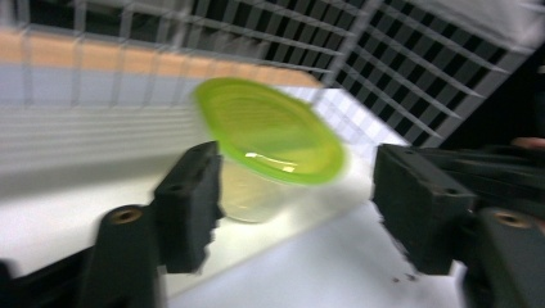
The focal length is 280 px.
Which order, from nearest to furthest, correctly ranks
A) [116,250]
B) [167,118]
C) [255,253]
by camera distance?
[116,250]
[255,253]
[167,118]

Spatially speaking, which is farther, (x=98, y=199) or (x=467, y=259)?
(x=98, y=199)

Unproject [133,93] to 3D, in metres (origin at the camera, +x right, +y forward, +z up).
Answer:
(-0.124, 0.248, 0.055)

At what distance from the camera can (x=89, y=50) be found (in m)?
0.287

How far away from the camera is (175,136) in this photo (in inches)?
8.92

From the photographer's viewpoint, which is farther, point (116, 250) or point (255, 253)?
point (255, 253)

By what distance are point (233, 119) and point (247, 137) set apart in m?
0.018

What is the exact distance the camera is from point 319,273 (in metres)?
0.205

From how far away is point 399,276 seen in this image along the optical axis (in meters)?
0.240

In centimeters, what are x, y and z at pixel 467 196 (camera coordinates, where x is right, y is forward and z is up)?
(5.0, 7.1, -1.1)

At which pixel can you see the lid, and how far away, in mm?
[273, 131], 185 mm

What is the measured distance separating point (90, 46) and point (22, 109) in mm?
147

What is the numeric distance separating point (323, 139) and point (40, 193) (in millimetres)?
171

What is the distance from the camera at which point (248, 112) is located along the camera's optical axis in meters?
0.191

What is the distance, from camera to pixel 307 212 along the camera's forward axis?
22.9 centimetres

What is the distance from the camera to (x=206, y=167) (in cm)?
8.8

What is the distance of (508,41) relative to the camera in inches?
9.60

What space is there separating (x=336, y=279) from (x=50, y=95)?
25.1cm
